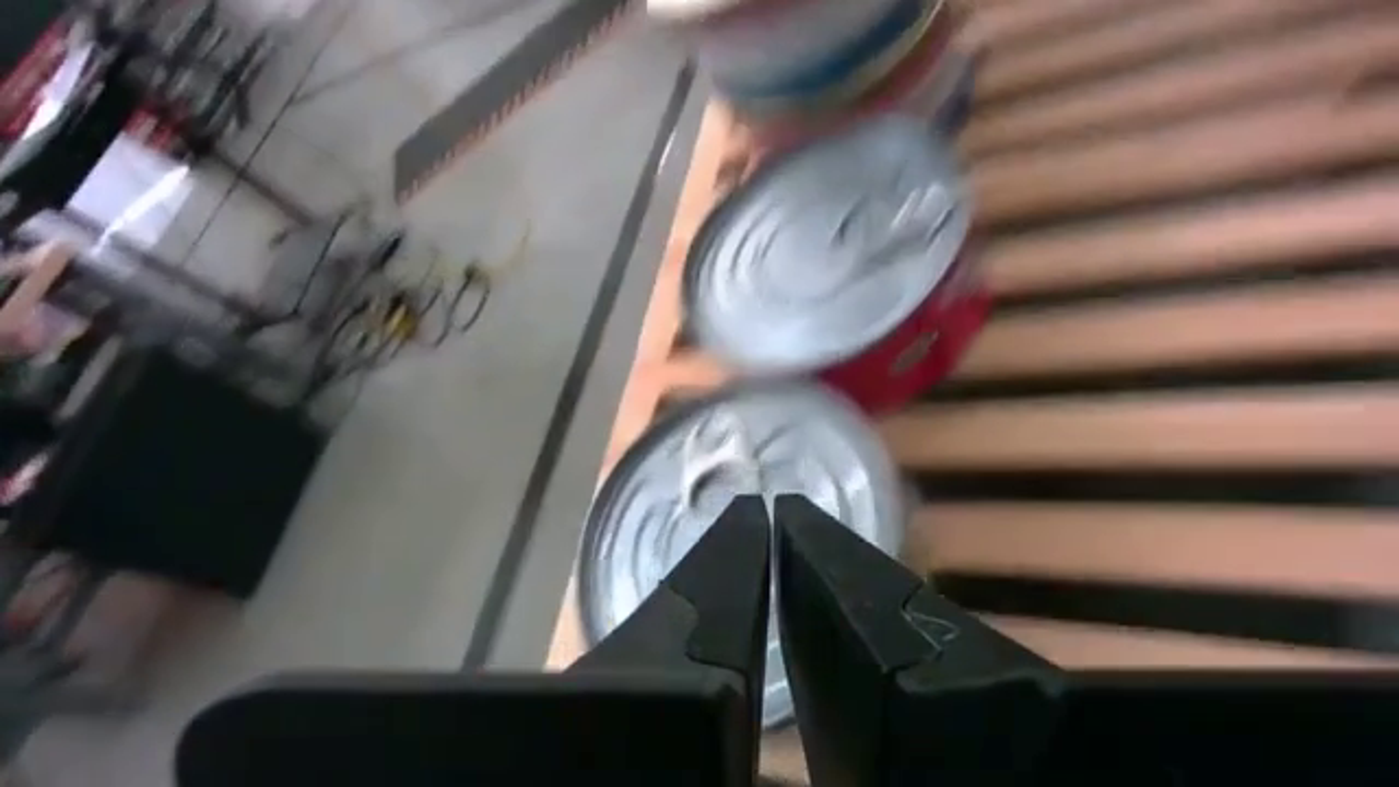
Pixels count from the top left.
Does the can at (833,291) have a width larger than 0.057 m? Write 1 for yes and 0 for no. 1
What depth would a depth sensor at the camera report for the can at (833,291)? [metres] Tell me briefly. Roughly 0.187 m from the viewpoint.
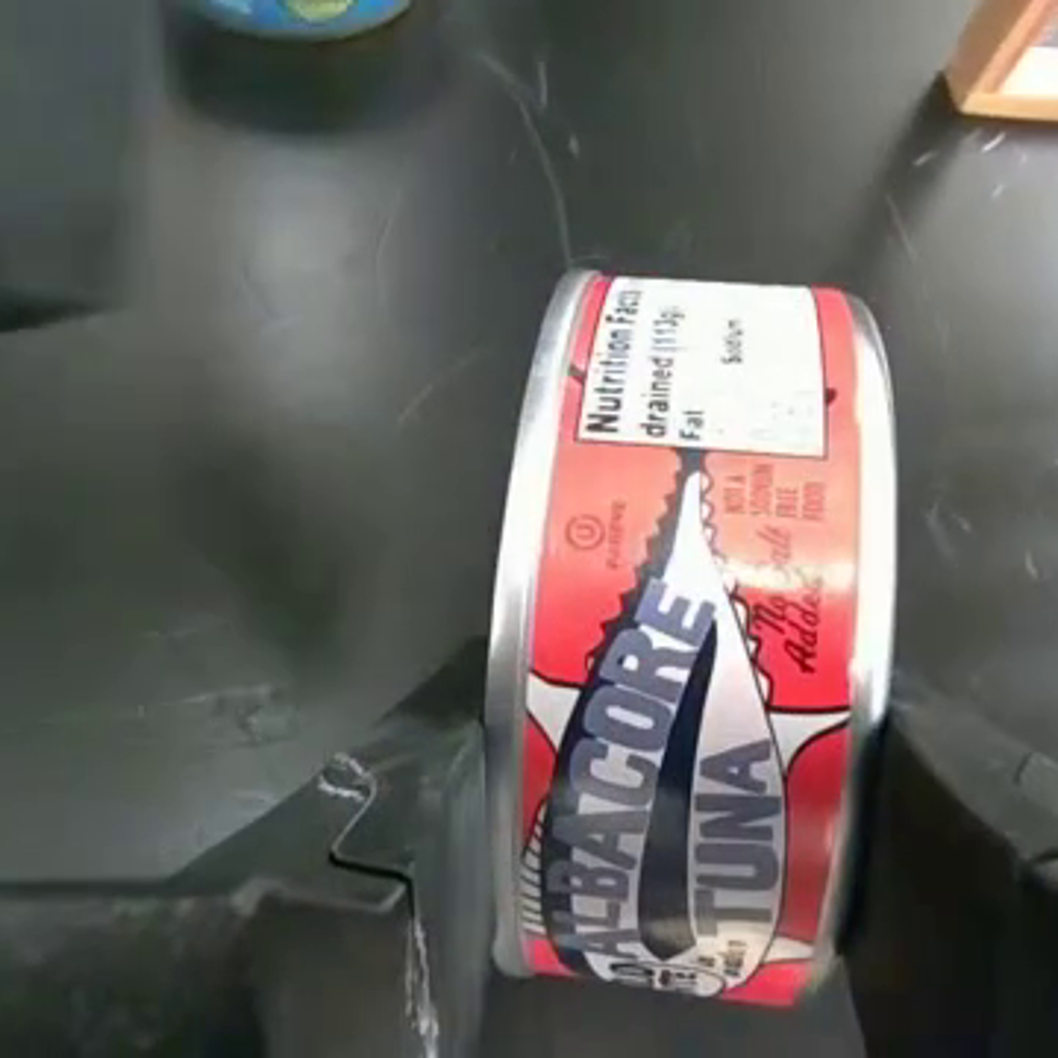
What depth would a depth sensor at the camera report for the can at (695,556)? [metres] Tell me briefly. Roughly 0.086 m from the viewpoint.
